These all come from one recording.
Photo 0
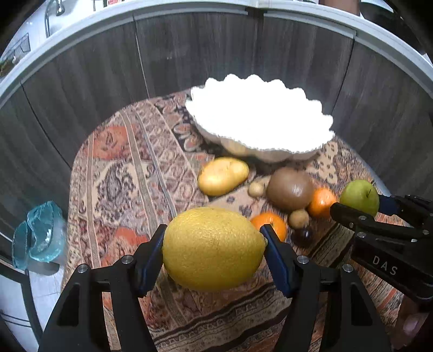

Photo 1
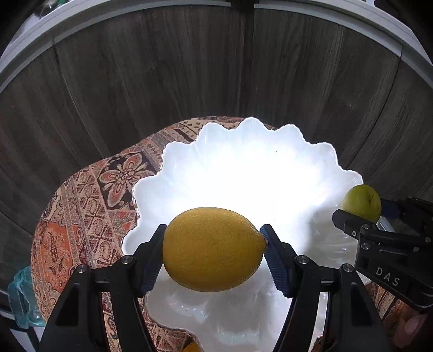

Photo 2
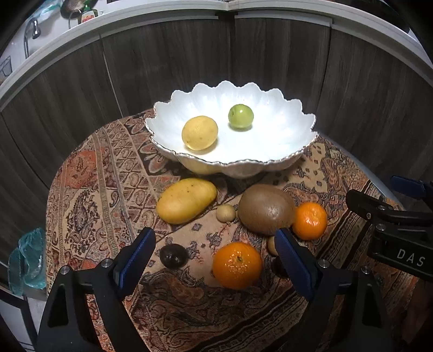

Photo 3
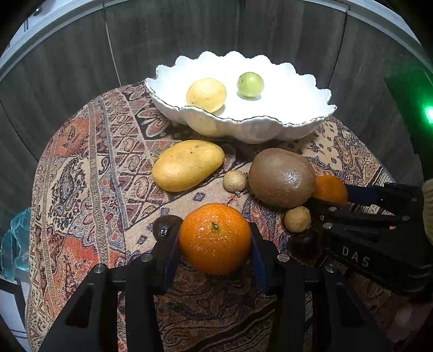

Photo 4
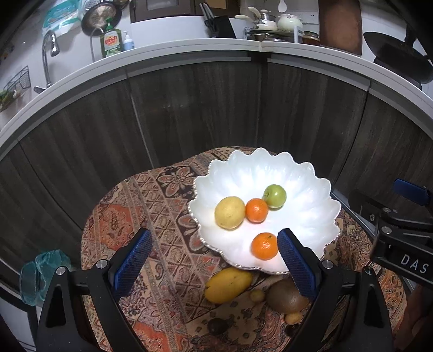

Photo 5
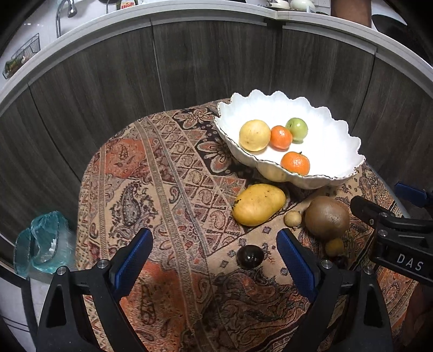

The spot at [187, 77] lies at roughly 0.436 metres from the camera.
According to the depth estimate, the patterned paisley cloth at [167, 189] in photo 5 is 0.246 metres from the camera.
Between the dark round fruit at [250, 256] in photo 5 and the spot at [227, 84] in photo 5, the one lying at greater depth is the spot at [227, 84] in photo 5.
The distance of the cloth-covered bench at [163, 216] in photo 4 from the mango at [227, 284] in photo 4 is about 0.197 metres.
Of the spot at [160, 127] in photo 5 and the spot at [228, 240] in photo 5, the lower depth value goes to the spot at [228, 240] in photo 5.
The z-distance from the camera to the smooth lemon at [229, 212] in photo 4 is 0.277 metres.
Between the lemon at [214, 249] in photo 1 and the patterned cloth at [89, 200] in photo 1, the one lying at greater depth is the patterned cloth.
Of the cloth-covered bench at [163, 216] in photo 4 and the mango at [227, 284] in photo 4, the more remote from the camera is the cloth-covered bench.
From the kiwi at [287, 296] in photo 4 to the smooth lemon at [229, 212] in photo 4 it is 0.166 metres.
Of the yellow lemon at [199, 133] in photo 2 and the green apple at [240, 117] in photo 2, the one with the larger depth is the green apple.
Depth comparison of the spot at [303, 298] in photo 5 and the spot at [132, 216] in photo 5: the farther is the spot at [132, 216] in photo 5.
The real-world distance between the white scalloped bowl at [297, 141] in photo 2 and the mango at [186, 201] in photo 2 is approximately 0.197 metres.
